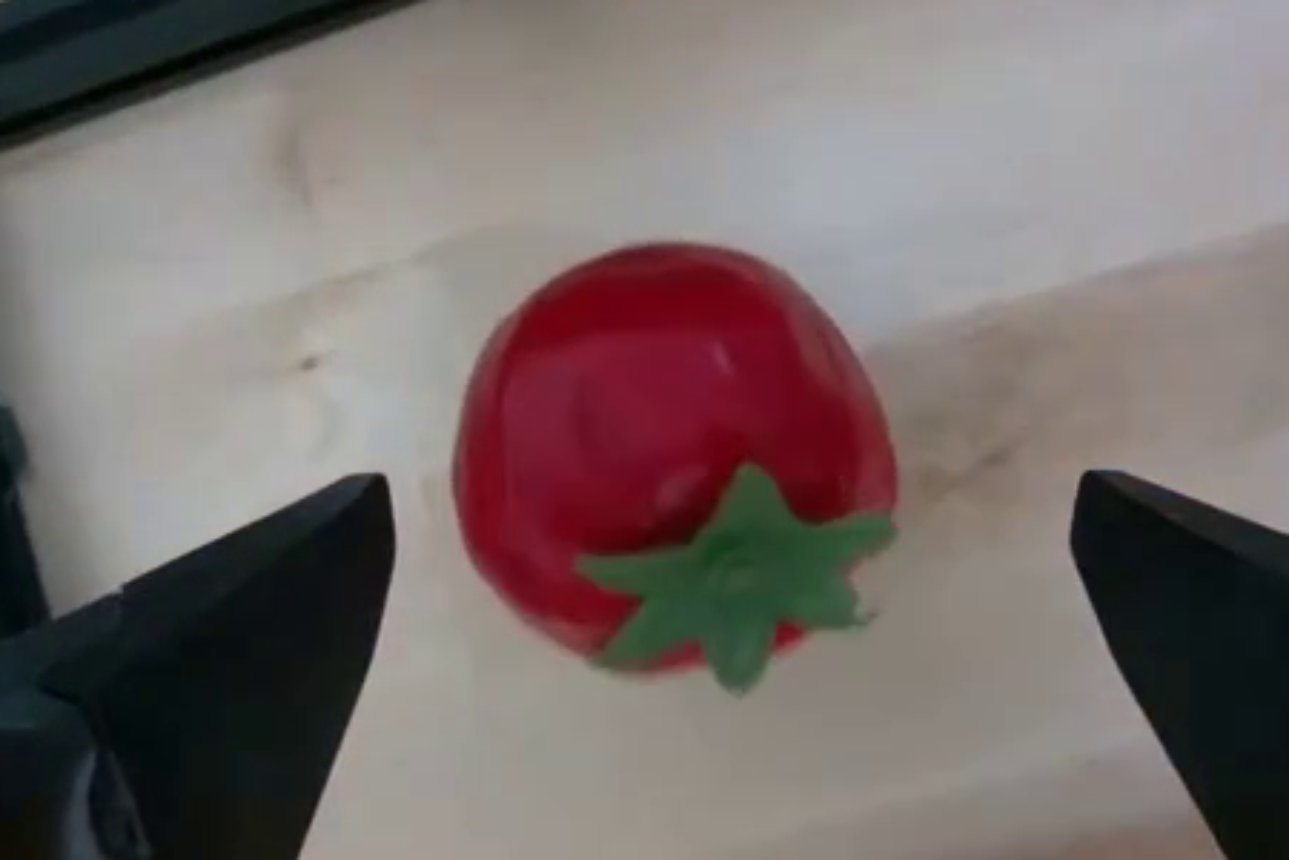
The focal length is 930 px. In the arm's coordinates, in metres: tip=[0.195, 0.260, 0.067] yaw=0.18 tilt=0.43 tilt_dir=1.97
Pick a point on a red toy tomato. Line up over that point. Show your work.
Red toy tomato: pixel (668, 480)
Where the gripper would land: (735, 512)
Error right in the picture ≈ -0.008 m
Error up in the picture ≈ 0.004 m
Picture right, in the arm's axes = (cos(yaw), sin(yaw)) = (cos(0.18), sin(0.18)) = (0.984, 0.179)
Picture up, in the arm's axes = (-sin(yaw), cos(yaw)) = (-0.179, 0.984)
Move = error right * picture right + error up * picture up = -0.008 * (0.984, 0.179) + 0.004 * (-0.179, 0.984) = (-0.009, 0.003) m
Goal = tip + move = (0.195, 0.260) + (-0.009, 0.003) = (0.186, 0.263) m
Distance to move = sqrt((-0.009)^2 + 0.003^2) = 0.009 m
Lined up to begin with (within 0.02 m)? 0.009 < 0.02, so yes
